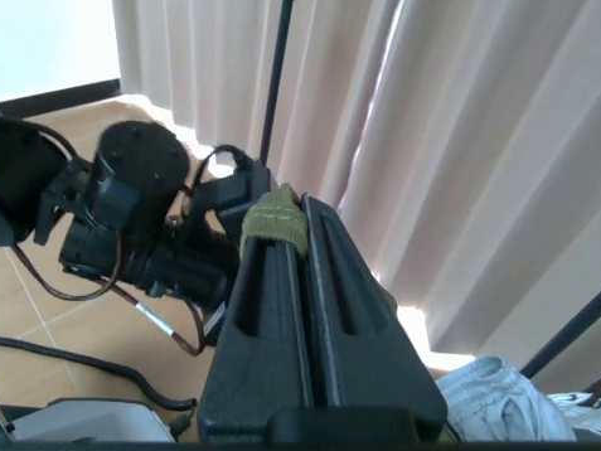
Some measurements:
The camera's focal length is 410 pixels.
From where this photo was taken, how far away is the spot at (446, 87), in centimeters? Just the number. 85.5
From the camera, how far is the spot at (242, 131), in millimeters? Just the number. 1468
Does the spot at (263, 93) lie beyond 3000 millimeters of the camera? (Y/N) N.
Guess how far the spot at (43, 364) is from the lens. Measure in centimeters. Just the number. 93.5
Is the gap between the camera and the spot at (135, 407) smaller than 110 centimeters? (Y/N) Y.
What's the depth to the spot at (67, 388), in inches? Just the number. 35.5
